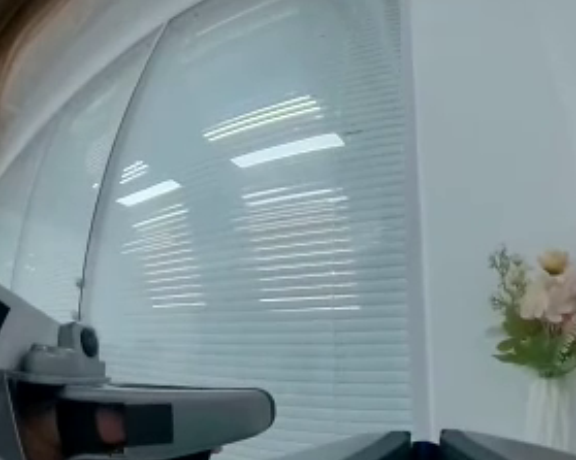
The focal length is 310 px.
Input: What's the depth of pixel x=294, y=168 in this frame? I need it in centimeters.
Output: 70.9cm
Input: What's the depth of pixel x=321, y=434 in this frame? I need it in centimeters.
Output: 49.9cm
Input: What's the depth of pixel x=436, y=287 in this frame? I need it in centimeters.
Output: 42.8cm
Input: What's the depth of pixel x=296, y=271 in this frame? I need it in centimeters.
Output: 62.6cm
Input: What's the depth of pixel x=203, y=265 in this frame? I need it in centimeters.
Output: 77.3cm
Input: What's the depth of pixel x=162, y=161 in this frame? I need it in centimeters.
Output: 101.0cm
